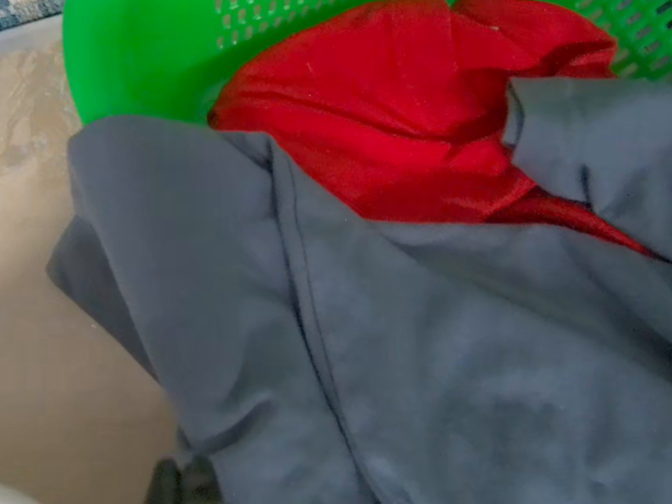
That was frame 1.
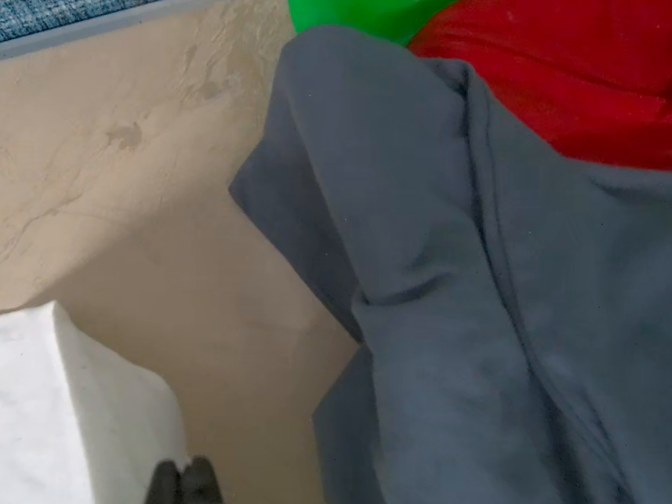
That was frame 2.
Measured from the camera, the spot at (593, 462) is 19 cm away.
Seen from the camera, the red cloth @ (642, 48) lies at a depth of 27 cm.
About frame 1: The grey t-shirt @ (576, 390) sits 20 cm from the camera.
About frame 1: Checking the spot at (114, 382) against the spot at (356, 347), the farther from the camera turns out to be the spot at (114, 382).
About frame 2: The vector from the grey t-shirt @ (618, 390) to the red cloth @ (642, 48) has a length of 15 cm.
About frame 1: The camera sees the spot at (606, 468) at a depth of 19 cm.
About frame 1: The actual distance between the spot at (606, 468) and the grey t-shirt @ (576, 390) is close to 2 cm.
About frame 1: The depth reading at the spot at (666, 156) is 24 cm.
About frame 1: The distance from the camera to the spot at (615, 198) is 24 cm.
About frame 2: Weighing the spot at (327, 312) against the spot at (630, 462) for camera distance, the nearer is the spot at (630, 462).
